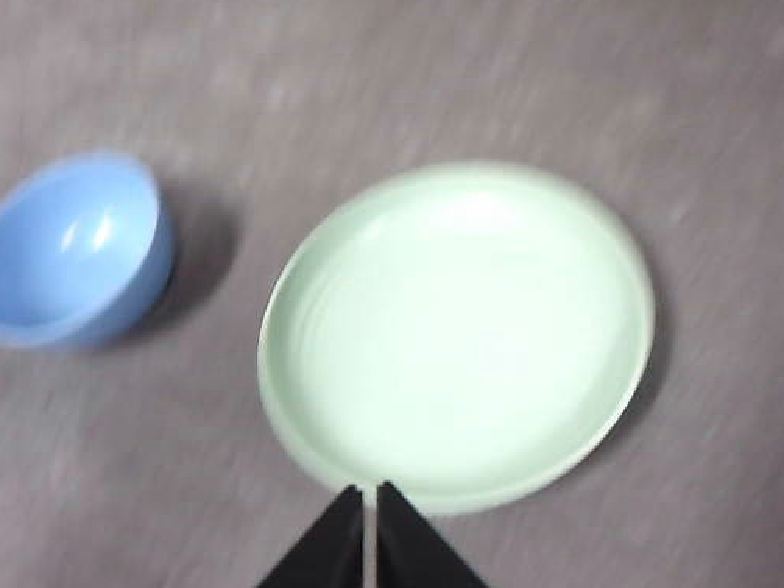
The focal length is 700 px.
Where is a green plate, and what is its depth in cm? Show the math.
Pixel: (457, 331)
Edges: (272, 288), (639, 383)
Size in pixels = √((639 − 272)² + (383 − 288)²) = 379 px
True size ≈ 19.8 cm
Depth = focal length × true size ÷ size in pixels = 700 × 19.8 ÷ 379 = 36.6 cm
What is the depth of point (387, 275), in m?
0.407
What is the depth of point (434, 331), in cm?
38.3
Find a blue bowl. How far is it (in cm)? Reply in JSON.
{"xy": [67, 250], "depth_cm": 48.6}
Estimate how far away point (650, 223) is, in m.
0.378
